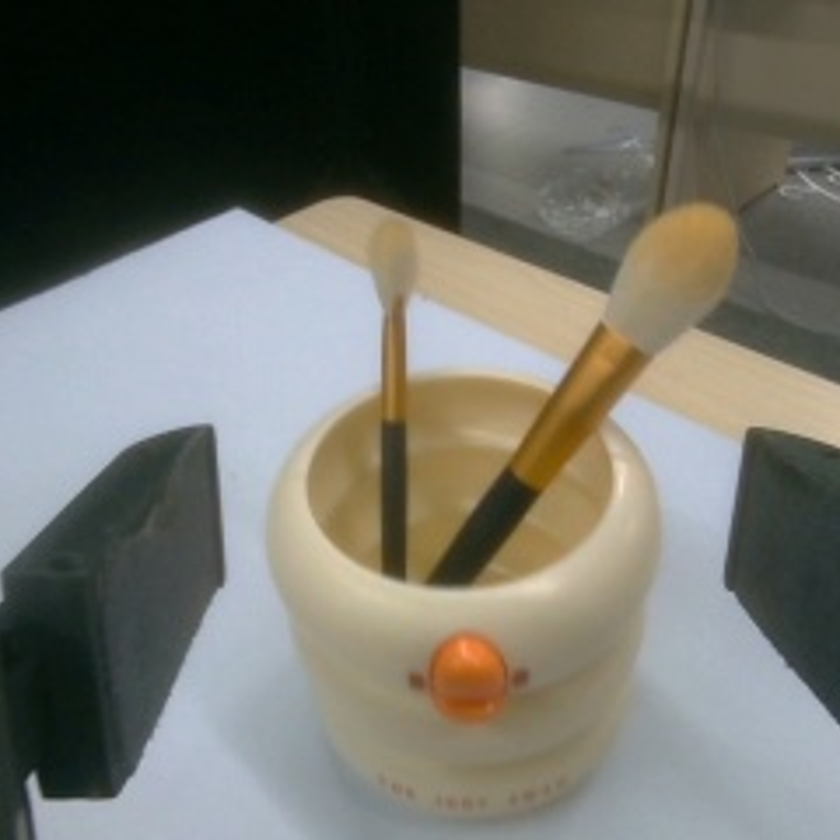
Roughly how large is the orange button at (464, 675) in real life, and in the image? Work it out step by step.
Physical size ≈ 2.1 cm
Edge pixels: (435, 649), (503, 710)
Size in the image = √((503 − 435)² + (710 − 649)²) = 91 px
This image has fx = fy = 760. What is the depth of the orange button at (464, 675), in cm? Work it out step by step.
Distance from the camera = focal length × physical size ÷ size in the image = 760 × 2.1 ÷ 91 = 17.5 cm
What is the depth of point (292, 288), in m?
0.46
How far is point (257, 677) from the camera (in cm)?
26.4
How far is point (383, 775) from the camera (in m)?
0.21
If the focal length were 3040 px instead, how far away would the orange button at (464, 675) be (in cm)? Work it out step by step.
Distance from the camera = focal length × physical size ÷ size in the image = 3040 × 2.1 ÷ 91 = 70.2 cm
